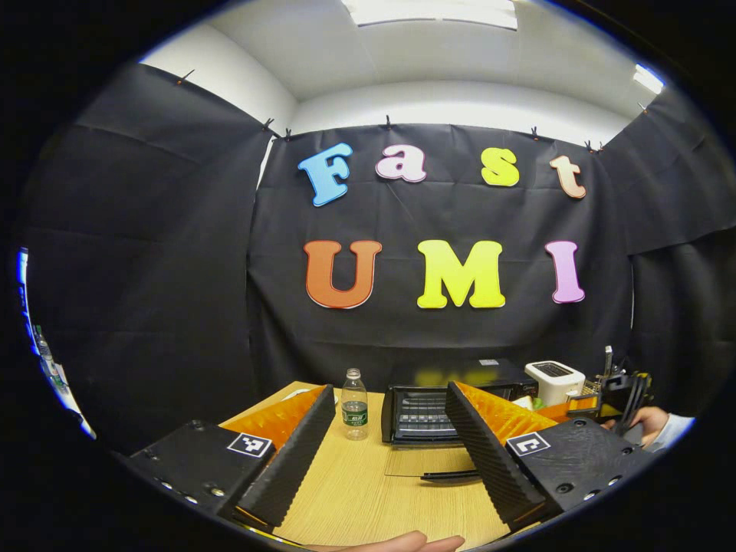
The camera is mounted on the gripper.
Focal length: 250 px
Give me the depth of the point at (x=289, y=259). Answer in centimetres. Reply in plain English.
It's 95.0 centimetres away.
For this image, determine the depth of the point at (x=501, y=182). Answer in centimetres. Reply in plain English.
Maybe 87.1 centimetres.
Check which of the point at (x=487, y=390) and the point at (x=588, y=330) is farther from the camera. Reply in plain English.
The point at (x=588, y=330), I'd say.
